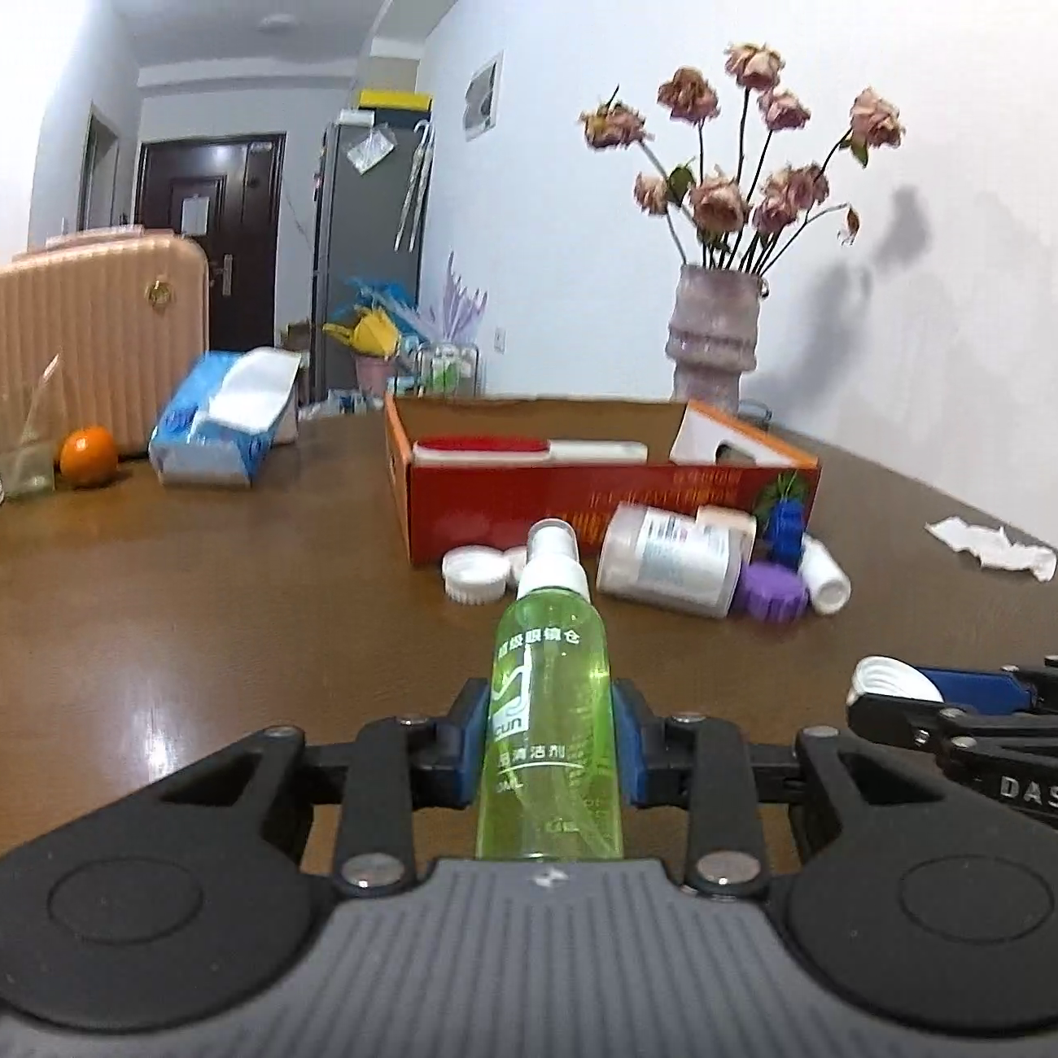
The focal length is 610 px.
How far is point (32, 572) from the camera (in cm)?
31.8
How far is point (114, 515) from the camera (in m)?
0.418
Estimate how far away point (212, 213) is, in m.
3.616
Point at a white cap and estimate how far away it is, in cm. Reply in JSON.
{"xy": [476, 574], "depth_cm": 35.5}
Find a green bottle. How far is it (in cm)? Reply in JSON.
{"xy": [548, 788], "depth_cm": 11.8}
